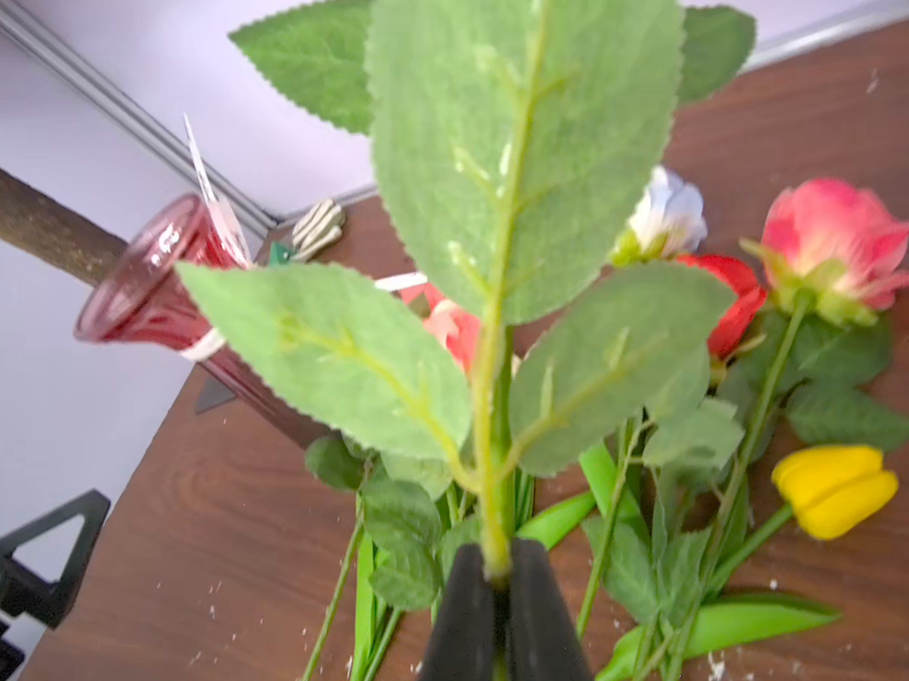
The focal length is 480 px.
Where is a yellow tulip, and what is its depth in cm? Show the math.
Location: (833, 482)
Opposite edges: (792, 509), (882, 455)
Size in pixels = √((882 - 792)² + (509 - 455)²) = 105 px
True size ≈ 4.5 cm
Depth = focal length × true size / size in pixels = 480 × 4.5 / 105 = 20.6 cm
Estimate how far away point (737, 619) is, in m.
0.22
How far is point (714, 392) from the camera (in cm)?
26.5
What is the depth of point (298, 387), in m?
0.07
